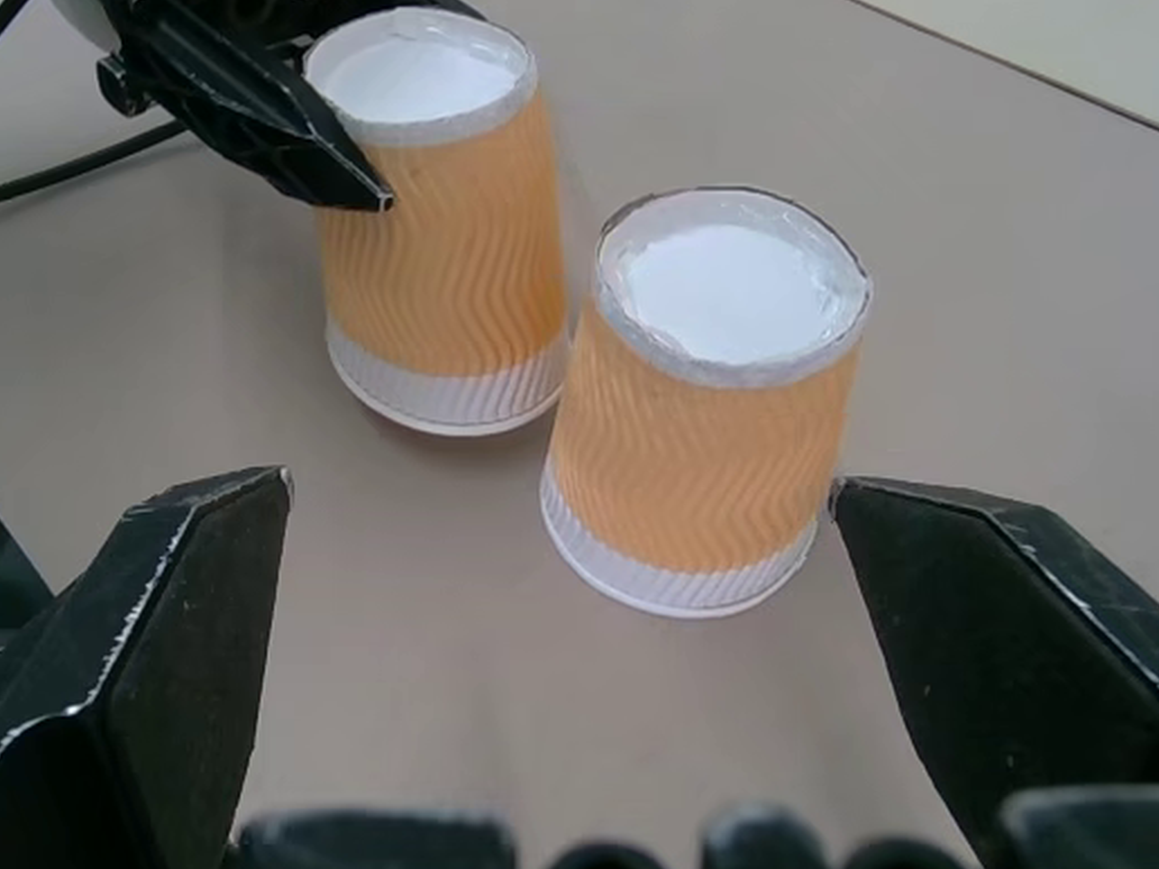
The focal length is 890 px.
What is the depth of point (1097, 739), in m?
0.063
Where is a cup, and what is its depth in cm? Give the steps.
Pixel: (686, 477)
Endpoints: (655, 610), (754, 191)
Apparent size = sqrt((754 - 655)^2 + (610 - 191)^2) = 431 px
Real size: about 10.3 cm
Distance from the camera = focal length * real size / apparent size = 890 * 10.3 / 431 = 21.3 cm
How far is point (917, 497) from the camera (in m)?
0.086
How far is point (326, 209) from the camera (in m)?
0.207
